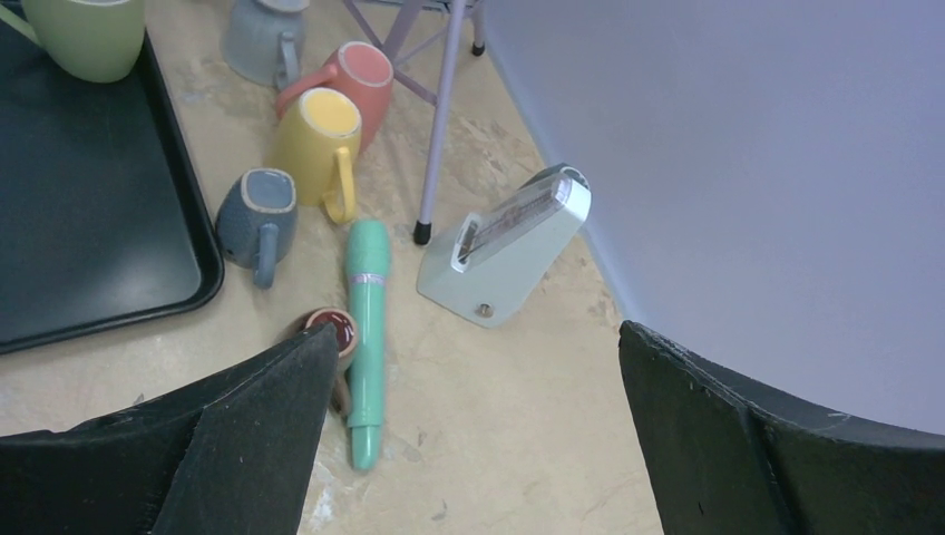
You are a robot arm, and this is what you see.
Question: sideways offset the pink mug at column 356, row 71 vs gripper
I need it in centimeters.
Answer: Left: 12.0 cm.

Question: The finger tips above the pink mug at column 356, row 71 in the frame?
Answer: No.

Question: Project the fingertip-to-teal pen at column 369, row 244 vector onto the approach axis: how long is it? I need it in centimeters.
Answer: 26.4 cm.

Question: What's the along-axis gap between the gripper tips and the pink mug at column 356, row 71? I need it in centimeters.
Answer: 38.5 cm.

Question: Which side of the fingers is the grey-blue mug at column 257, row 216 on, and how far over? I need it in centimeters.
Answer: Left: 17.7 cm.

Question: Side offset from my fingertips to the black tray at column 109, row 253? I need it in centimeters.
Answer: Left: 30.2 cm.

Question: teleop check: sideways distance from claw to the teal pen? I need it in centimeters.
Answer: Left: 10.7 cm.

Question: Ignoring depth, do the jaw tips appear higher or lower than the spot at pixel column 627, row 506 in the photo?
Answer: Higher.

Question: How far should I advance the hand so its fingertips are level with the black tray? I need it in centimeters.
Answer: 20.0 cm.

